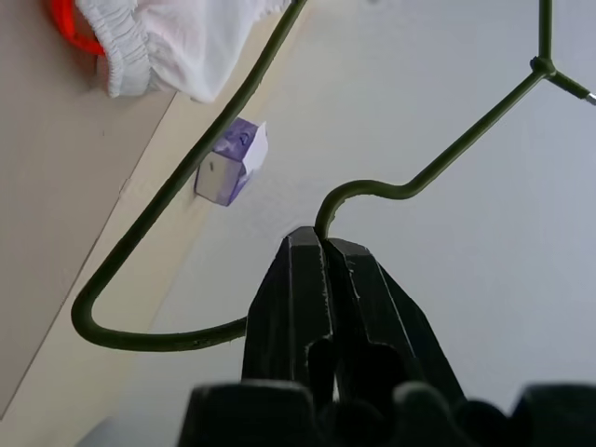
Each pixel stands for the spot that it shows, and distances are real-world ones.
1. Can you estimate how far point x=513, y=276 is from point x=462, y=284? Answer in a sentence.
Point x=513, y=276 lies at a distance from point x=462, y=284 of about 107mm.
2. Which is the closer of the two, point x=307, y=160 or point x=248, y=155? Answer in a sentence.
Point x=307, y=160 and point x=248, y=155 differ in depth, and the closer of them is point x=248, y=155.
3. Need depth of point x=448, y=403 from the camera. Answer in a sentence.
The depth of point x=448, y=403 is 56mm.
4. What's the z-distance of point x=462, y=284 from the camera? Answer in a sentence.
Relative to the camera, point x=462, y=284 sits at a depth of 716mm.
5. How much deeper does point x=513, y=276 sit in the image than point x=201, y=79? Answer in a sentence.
The distance from the camera to point x=513, y=276 exceeds that to point x=201, y=79 by 409mm.
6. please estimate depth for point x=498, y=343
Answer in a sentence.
The camera sees point x=498, y=343 at a depth of 701mm.
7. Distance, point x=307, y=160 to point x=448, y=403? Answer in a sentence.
Point x=307, y=160 and point x=448, y=403 are 745mm apart.
